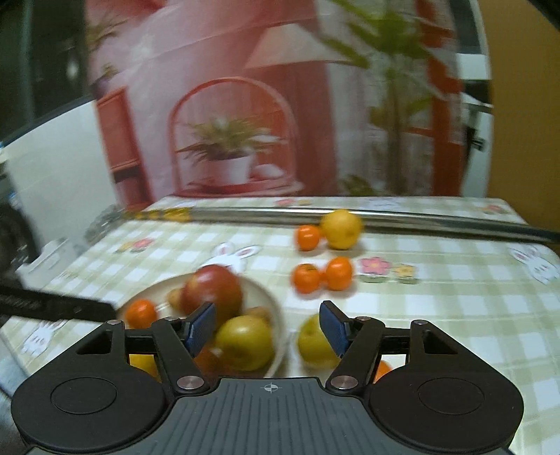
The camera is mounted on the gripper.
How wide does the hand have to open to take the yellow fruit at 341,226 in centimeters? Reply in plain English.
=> From the image, the width of the yellow fruit at 341,226 is estimated at 6.0 cm.
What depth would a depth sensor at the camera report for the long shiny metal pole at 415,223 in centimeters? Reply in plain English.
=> The camera is separated from the long shiny metal pole at 415,223 by 39.4 cm.
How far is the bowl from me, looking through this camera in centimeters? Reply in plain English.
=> The bowl appears at a camera distance of 30.2 cm.
